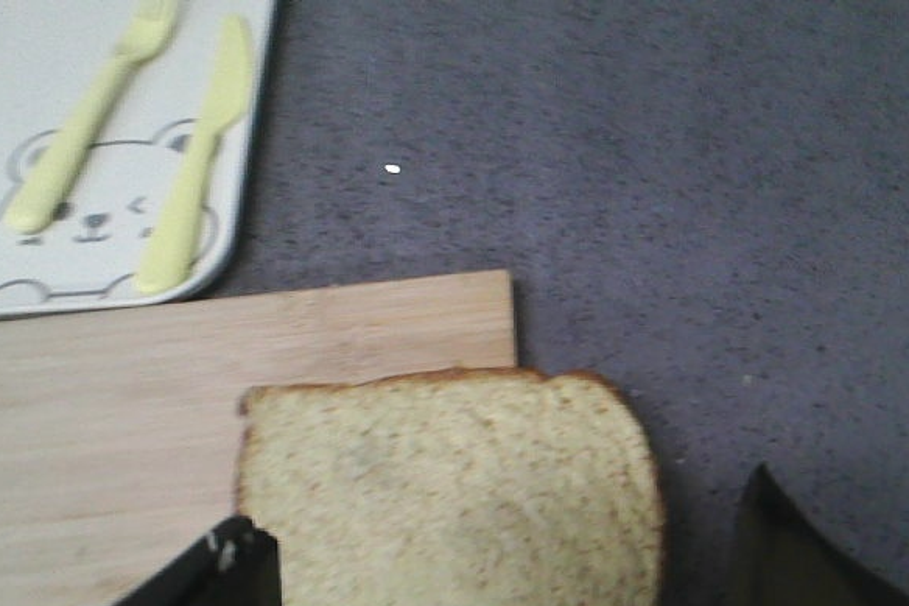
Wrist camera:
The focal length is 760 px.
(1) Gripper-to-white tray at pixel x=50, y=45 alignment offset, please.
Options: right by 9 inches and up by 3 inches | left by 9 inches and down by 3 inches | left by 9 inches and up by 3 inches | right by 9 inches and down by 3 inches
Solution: left by 9 inches and up by 3 inches
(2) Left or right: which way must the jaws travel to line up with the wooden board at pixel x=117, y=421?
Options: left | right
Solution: left
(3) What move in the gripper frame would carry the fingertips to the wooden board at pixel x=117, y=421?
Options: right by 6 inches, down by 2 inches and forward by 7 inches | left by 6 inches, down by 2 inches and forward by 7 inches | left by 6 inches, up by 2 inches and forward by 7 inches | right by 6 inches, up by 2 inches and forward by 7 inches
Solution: left by 6 inches, down by 2 inches and forward by 7 inches
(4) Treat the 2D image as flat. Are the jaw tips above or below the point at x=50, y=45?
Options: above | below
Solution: below
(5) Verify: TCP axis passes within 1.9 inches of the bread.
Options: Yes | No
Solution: No
